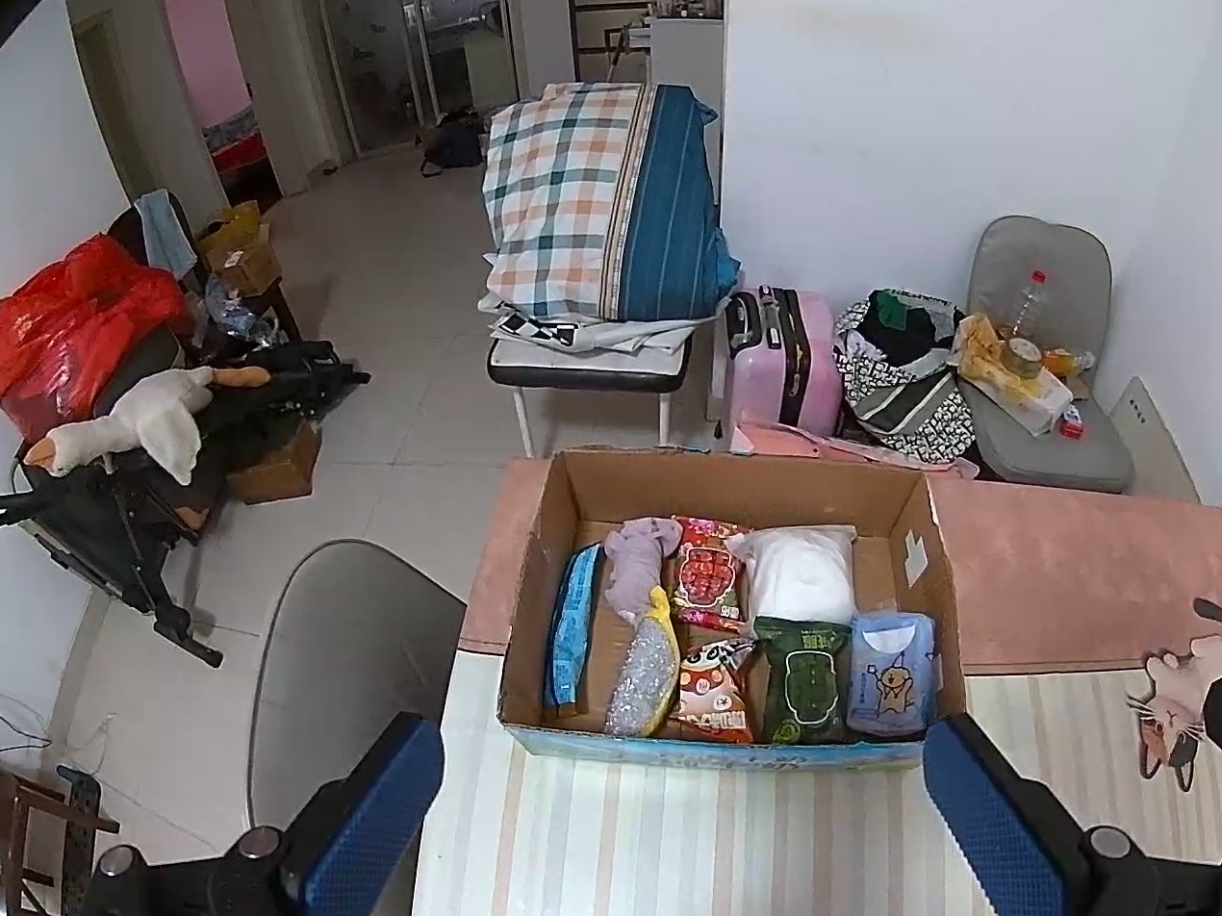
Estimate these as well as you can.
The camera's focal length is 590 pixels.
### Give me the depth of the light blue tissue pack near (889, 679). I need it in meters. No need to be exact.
0.46 m.

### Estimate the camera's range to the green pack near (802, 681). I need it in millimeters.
454 mm.

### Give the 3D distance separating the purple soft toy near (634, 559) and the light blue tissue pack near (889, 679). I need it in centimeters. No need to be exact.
25 cm.

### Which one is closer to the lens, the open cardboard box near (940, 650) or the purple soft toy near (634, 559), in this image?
The open cardboard box.

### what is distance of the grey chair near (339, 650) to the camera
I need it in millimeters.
461 mm.

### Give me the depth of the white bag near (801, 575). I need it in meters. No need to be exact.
0.50 m.

